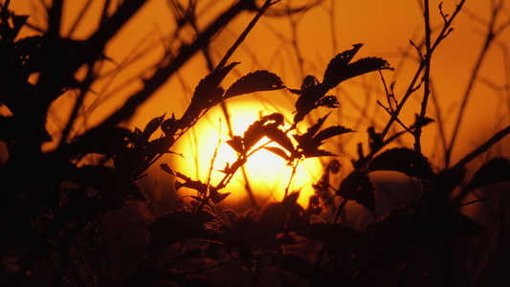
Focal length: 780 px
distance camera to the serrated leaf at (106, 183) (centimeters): 58
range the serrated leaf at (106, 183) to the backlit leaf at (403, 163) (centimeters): 24
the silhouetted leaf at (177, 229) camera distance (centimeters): 63
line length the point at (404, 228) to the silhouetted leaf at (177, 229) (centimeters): 19
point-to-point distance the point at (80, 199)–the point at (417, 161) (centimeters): 28
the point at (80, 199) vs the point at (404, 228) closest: point at (404, 228)
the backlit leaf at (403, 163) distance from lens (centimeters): 63
